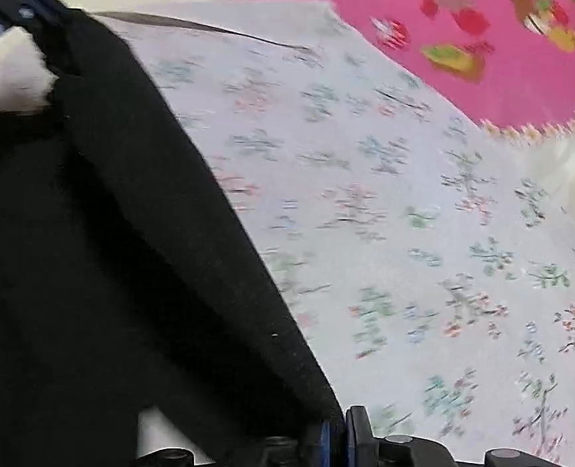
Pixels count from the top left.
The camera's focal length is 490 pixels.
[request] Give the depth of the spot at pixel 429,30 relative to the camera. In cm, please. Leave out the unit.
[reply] 48.2
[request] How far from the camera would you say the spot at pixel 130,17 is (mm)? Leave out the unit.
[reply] 410
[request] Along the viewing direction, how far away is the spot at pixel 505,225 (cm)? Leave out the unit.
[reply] 34.3
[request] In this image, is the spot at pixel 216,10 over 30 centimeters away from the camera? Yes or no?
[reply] yes
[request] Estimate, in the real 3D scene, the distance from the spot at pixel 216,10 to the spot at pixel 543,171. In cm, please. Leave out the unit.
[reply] 33.0
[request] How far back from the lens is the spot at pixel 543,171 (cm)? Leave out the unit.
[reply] 38.0
